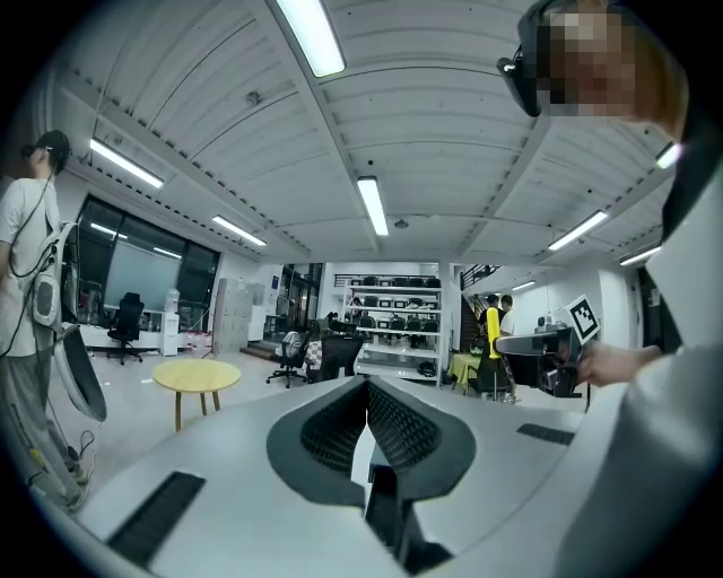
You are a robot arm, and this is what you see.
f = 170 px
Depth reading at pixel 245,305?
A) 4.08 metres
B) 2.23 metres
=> A
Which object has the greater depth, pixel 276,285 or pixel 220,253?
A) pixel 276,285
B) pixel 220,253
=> A
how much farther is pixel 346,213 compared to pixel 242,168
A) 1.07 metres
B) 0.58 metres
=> A
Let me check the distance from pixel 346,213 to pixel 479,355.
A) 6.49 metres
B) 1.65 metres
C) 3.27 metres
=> C
